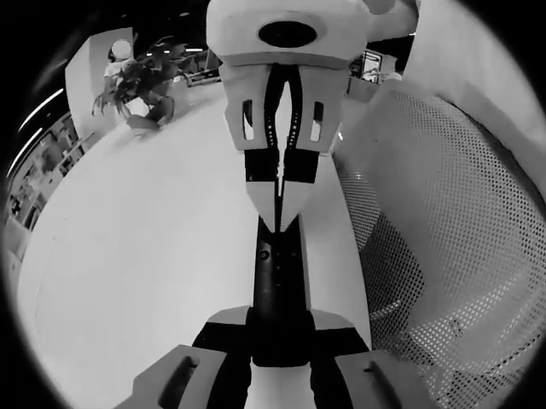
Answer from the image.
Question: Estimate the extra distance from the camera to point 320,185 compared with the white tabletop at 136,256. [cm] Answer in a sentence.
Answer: Compared with the white tabletop at 136,256, point 320,185 is farther from the lens by 7.0 cm.

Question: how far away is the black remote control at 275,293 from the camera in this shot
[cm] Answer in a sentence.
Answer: Measured from the camera, the black remote control at 275,293 is 13.1 cm away.

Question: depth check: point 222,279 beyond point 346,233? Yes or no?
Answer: No

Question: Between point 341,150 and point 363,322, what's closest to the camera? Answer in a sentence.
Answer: Checking point 341,150 against point 363,322, the one with less depth is point 363,322.

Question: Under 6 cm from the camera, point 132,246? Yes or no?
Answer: No

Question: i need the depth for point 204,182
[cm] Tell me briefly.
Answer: The picture puts point 204,182 at a depth of 22.1 cm.

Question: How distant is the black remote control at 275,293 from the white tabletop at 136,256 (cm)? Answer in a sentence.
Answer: The white tabletop at 136,256 and the black remote control at 275,293 are 15.6 cm apart.

